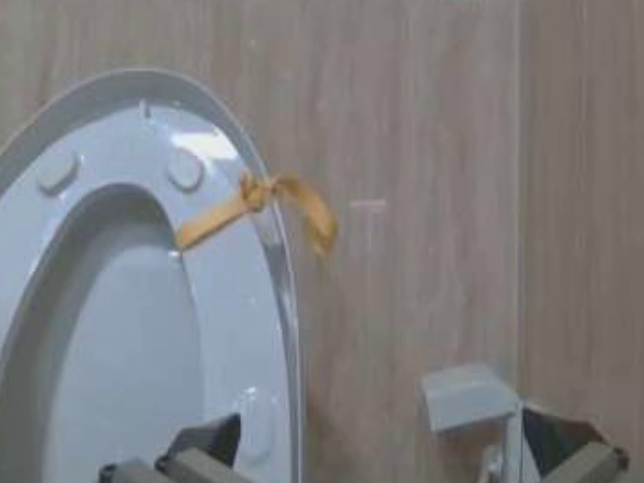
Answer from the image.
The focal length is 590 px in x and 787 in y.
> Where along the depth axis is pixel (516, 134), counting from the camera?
83.0 centimeters, roughly.
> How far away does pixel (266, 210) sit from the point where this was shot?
About 57.9 centimeters.
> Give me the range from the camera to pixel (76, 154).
Roughly 61.3 centimeters.
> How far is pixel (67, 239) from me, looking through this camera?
That's 61.1 centimeters.
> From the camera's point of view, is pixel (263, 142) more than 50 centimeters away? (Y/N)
Y
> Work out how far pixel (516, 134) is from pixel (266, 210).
My estimate is 42.9 centimeters.
